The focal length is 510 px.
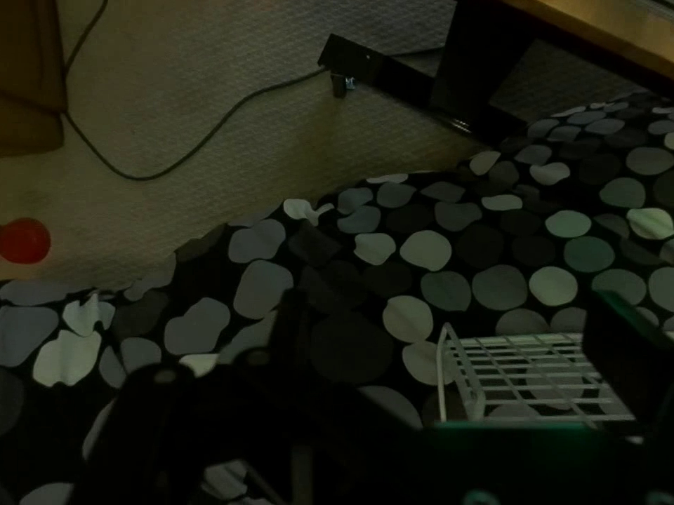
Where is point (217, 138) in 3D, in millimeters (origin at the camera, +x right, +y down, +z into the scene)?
(-290, -279, 1265)

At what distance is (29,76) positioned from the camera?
115.2 cm

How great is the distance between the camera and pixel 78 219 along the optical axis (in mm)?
1309

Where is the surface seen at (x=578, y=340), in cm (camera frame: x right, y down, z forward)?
(22.3, 8.1, 47.0)

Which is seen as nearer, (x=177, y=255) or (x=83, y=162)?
(x=177, y=255)

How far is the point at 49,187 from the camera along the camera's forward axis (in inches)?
51.71

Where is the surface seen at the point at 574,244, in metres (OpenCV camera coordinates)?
(0.239, -0.008, 0.514)

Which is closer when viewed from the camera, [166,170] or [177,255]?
[177,255]

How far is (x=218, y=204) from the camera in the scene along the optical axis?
1270mm

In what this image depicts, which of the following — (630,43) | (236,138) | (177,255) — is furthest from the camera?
(236,138)

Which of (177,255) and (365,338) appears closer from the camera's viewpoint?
(365,338)

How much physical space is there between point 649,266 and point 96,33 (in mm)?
1320

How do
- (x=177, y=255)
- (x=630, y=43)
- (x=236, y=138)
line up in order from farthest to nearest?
1. (x=236, y=138)
2. (x=177, y=255)
3. (x=630, y=43)

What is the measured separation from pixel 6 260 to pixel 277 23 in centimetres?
90.8

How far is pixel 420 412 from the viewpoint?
1.594 feet

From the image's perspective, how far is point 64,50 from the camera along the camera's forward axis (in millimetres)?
1296

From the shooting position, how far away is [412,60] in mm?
1199

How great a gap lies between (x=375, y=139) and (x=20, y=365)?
0.869 metres

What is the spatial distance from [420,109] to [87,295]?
81.5 centimetres

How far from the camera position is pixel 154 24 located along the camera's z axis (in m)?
1.271

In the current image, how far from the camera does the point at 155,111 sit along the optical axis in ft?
4.193

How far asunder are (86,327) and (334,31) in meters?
0.898

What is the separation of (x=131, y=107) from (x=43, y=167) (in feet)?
0.897
